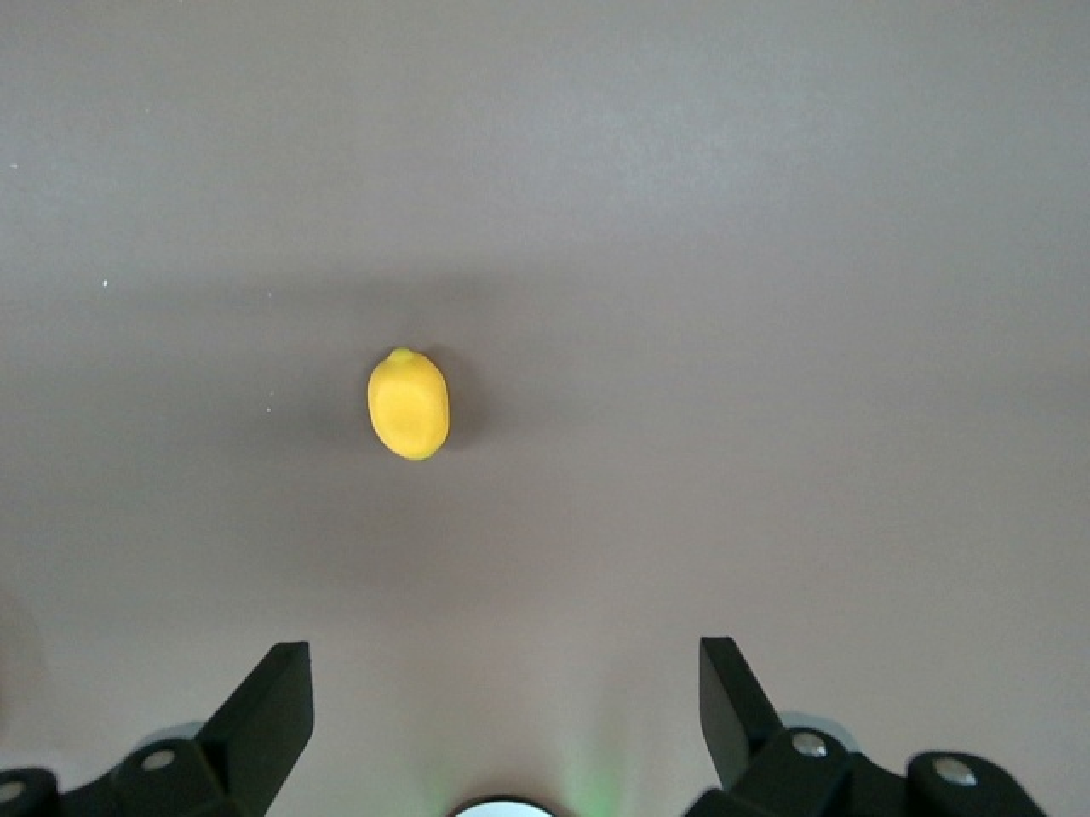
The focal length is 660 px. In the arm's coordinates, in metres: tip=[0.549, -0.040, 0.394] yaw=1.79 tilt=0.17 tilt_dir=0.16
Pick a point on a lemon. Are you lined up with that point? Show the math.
Lemon: pixel (406, 387)
Going straight down, the gripper lands at: (535, 347)
Error right in the image ≈ -0.096 m
Error up in the image ≈ -0.018 m
Image right, in the arm's axes = (cos(yaw), sin(yaw)) = (cos(1.79), sin(1.79)) = (-0.217, 0.976)
Image up, in the arm's axes = (-sin(yaw), cos(yaw)) = (-0.976, -0.217)
Move = error right × image right + error up × image up = -0.096 × (-0.217, 0.976) + (-0.018) × (-0.976, -0.217) = (0.038, -0.090) m
Goal = tip + move = (0.549, -0.040) + (0.038, -0.090) = (0.587, -0.130) m
Distance to move = √(0.038² + (-0.090)²) = 0.098 m
Lined up (within 0.02 m)? 0.098 ≥ 0.02, so no
